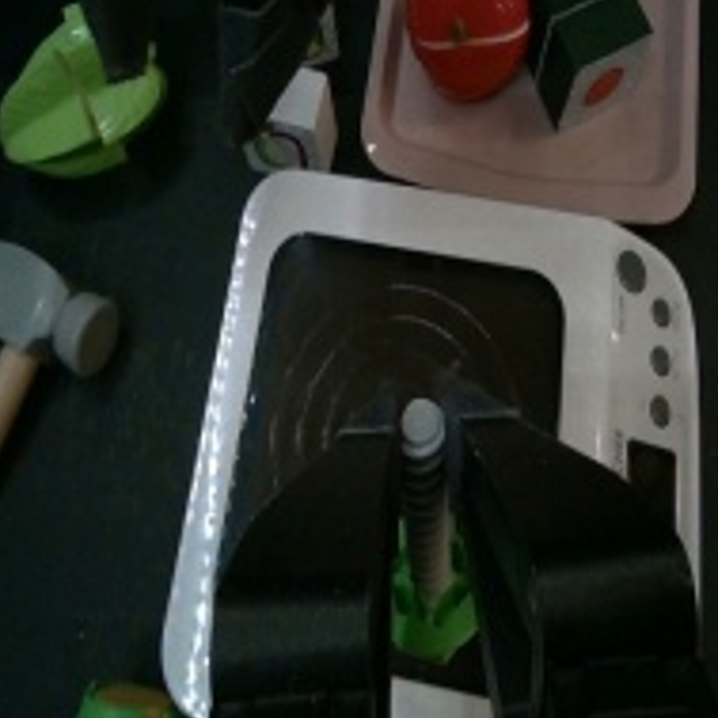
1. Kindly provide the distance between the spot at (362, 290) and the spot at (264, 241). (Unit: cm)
It's about 3.9 cm.
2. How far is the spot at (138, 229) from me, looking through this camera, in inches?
Depth: 10.2 in.
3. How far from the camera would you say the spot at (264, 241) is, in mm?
Looks like 221 mm.
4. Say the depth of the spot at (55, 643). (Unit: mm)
Roughly 231 mm from the viewpoint.
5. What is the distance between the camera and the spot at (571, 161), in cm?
The camera is 24.4 cm from the spot at (571, 161).
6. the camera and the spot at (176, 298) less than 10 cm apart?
no
